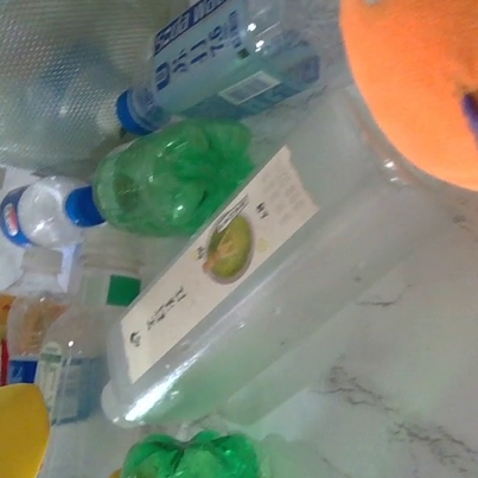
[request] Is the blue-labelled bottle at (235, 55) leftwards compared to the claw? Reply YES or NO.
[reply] YES.
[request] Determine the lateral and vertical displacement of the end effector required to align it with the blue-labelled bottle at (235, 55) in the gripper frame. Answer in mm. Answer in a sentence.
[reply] To center the blue-labelled bottle at (235, 55) on the tool axis, the gripper moves 21 mm to the left and 56 mm up.
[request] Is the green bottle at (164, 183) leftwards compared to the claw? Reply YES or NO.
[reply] YES.
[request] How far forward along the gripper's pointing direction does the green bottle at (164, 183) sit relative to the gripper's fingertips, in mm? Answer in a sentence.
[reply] Moving straight along its axis, the tool tip reaches the level of the green bottle at (164, 183) after 148 mm.
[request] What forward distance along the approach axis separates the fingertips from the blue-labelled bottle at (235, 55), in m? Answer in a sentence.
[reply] For the fingertips to be even with the blue-labelled bottle at (235, 55), the arm must advance 0.165 m.
